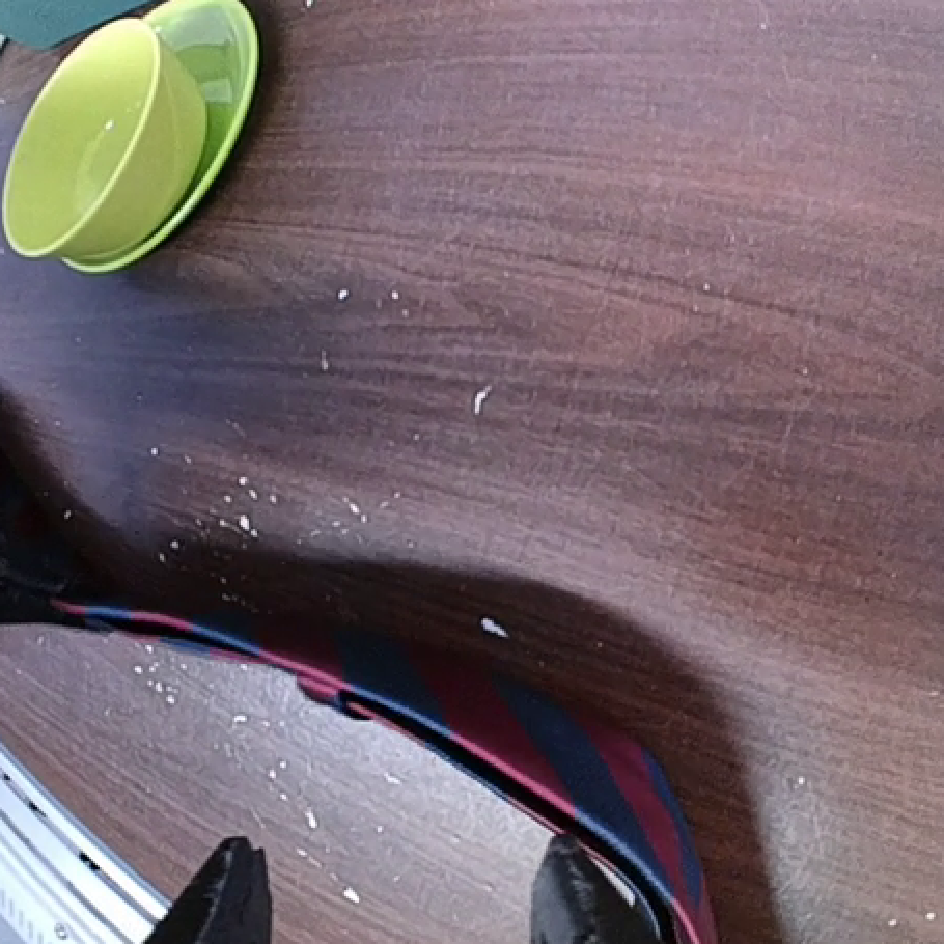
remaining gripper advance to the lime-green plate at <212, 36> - 0.268 metres
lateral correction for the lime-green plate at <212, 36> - left
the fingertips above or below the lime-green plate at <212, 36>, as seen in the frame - below
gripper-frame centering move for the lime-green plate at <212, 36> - 0.082 metres to the left; 0.171 metres up
